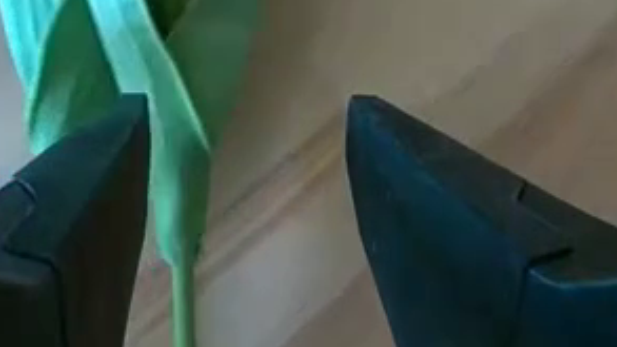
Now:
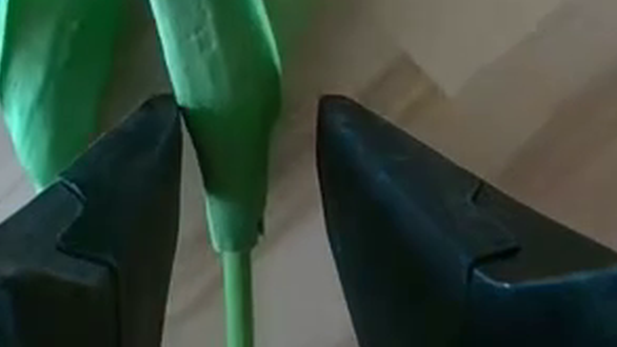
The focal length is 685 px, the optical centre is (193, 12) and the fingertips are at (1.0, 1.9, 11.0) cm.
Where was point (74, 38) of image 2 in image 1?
[94, 89]
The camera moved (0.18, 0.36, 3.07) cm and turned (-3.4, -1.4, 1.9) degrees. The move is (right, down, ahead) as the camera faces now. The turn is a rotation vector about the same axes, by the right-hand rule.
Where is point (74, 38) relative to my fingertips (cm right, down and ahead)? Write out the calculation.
Same point in image 1: (94, 89)
Lens distortion: small
Corrected for the turn = (94, 89) rotated by (3.4, 1.4, -1.9) degrees = (113, 51)
Shift in x = 113 − 74 = 39 px
Pixels from centre = 113 − 193 = -80 px
Depth = (focal length × move right − pixels from centre × move ahead) ÷ shift = (685 × 0.18 − (-80) × 3.07) ÷ 39 = (123.3 − (-245.6)) ÷ 39 = 368.9 ÷ 39 = 9.5 cm
Right of the camera = (x − centre x) × depth ÷ focal length = (74 − 193) × 9.5 ÷ 685 = -1.7 cm
Down from the camera = (y − centre y) × depth ÷ focal length = (38 − 12) × 9.5 ÷ 685 = 0.4 cm
Offset = (right, down, depth) − fingertips = (-1.7, 0.4, 9.5) − (1.0, 1.9, 11.0) = (-2.7, -1.5, -1.5) cm
Between the fingers? no
